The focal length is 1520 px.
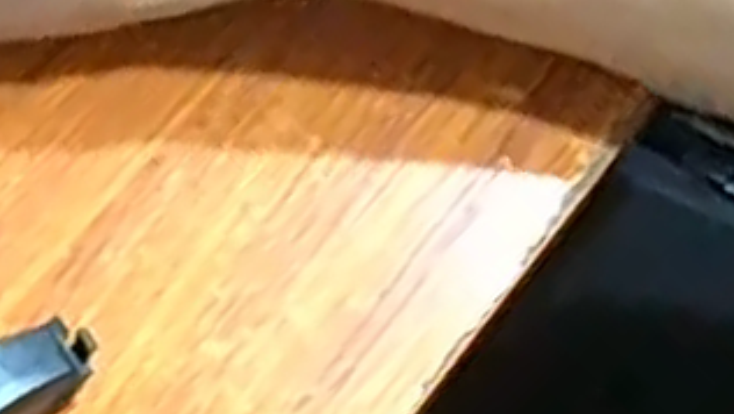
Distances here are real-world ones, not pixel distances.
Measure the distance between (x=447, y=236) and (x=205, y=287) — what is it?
58 mm

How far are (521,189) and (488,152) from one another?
0.55 inches

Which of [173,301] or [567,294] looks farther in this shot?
[567,294]

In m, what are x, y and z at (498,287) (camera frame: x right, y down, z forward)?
(0.030, 0.019, 0.360)

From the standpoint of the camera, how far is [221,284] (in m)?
0.354

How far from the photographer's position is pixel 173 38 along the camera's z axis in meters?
0.375

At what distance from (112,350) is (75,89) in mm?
68

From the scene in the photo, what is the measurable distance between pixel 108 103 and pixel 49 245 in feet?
0.131

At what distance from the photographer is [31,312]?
0.343 m

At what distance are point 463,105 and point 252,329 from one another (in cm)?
7.7

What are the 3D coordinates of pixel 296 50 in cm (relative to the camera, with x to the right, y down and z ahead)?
(-1.7, -3.9, 37.5)

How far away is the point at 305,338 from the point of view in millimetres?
352

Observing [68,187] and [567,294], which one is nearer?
[68,187]

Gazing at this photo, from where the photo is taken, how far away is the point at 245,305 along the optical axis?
1.158 feet

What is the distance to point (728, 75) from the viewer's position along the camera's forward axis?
35.1cm

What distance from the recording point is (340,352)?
0.352 m

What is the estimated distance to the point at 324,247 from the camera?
36.1cm

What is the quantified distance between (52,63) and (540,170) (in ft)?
0.401

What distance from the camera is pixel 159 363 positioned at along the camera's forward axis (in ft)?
1.130

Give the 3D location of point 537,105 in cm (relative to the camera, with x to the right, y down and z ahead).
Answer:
(4.2, -2.5, 38.2)
